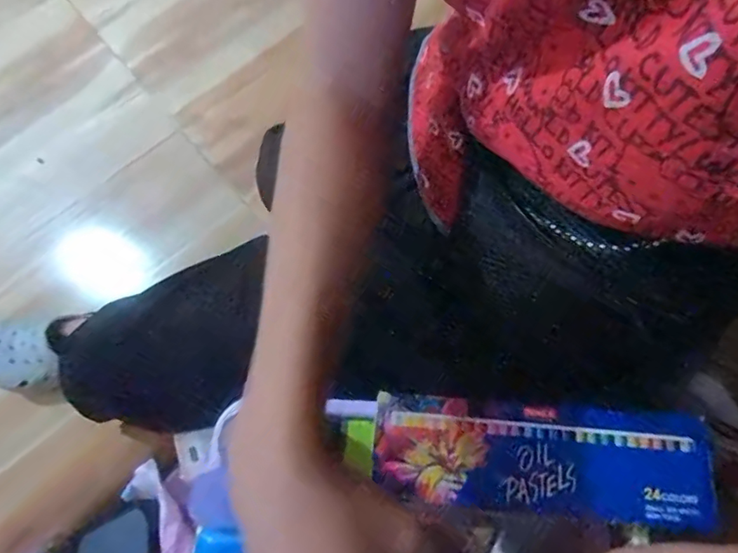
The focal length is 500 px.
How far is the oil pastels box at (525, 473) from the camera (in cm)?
32.4
